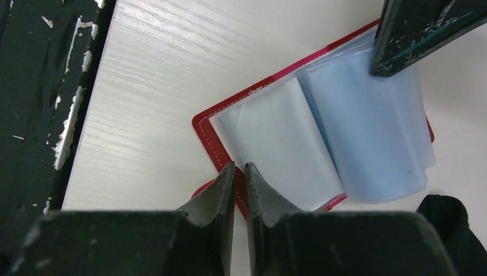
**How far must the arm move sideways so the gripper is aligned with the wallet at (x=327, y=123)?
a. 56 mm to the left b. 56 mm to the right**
b

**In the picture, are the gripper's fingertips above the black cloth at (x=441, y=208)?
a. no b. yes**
b

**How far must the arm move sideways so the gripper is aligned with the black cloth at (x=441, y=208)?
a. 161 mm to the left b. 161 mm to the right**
b

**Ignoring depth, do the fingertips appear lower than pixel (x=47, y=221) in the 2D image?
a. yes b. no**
b

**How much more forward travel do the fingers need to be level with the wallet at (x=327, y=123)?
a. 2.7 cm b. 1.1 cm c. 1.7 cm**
a

